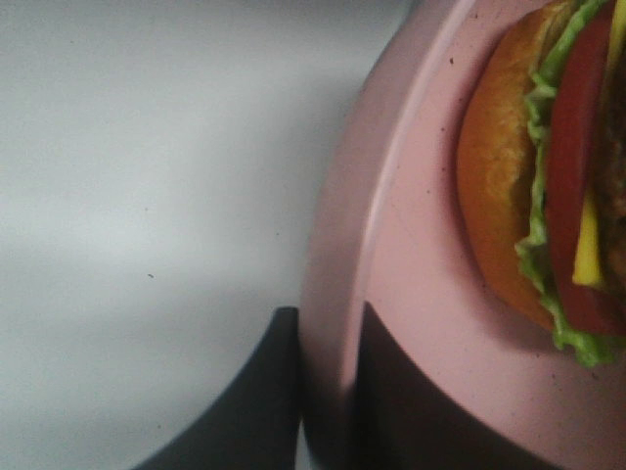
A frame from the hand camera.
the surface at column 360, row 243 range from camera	8.3 cm.
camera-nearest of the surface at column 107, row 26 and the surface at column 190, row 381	The surface at column 107, row 26.
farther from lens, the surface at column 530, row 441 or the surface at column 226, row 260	The surface at column 226, row 260.
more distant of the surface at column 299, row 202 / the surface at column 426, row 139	The surface at column 299, row 202.
